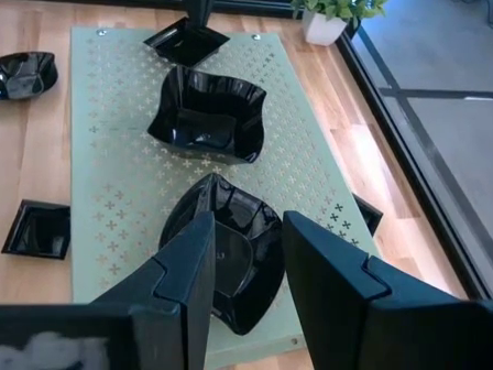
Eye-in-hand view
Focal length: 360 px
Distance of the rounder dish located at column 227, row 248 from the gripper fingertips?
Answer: 13.6 centimeters
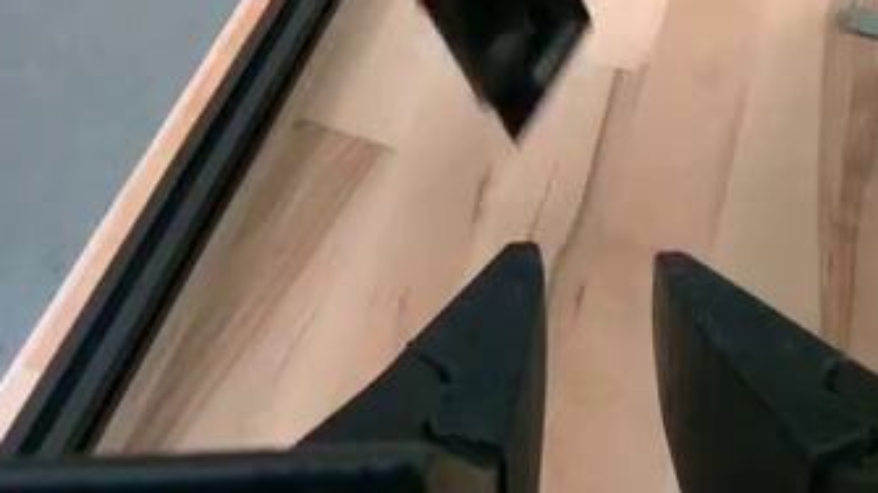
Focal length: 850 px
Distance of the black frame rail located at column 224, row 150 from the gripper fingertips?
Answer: 24.6 centimeters
